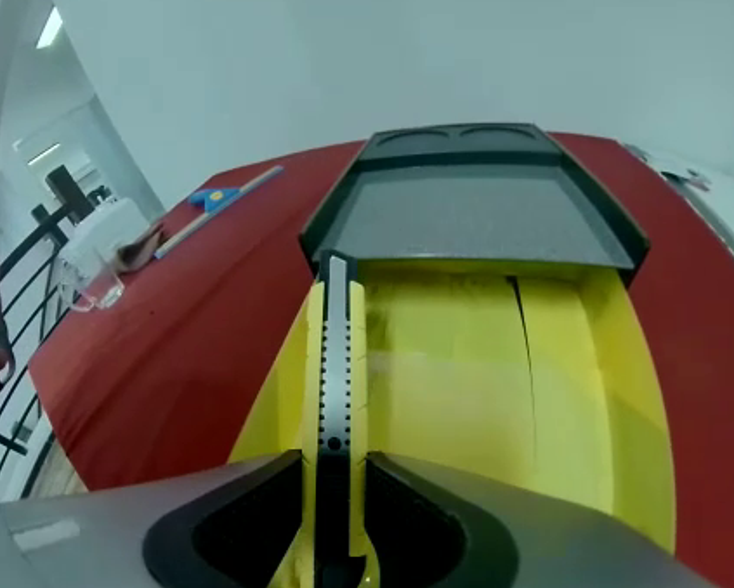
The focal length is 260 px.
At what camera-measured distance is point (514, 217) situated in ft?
0.61

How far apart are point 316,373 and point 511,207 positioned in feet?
0.63

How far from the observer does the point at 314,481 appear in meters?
0.09

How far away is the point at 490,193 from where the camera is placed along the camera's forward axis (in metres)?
0.21

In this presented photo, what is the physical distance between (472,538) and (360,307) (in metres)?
0.10

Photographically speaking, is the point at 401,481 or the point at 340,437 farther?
the point at 340,437

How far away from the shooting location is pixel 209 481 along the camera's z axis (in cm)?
5.6

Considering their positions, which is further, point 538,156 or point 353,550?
point 538,156

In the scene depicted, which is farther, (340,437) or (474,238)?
(474,238)

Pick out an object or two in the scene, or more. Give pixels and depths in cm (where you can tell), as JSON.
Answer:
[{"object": "utility knife", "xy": [337, 396], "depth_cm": 10.1}, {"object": "open black box", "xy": [467, 214]}, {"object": "yellow sheet", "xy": [552, 377]}]

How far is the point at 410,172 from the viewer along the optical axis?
0.26m

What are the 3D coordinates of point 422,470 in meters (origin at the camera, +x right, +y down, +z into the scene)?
(0.020, 0.059, 0.076)

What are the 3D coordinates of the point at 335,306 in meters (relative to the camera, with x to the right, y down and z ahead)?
(-0.014, 0.005, 0.120)

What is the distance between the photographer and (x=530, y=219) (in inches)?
7.14

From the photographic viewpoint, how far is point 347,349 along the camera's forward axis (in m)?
0.11

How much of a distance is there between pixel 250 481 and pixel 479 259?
0.16 metres

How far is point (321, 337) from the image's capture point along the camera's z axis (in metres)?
0.11

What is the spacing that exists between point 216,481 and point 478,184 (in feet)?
0.88
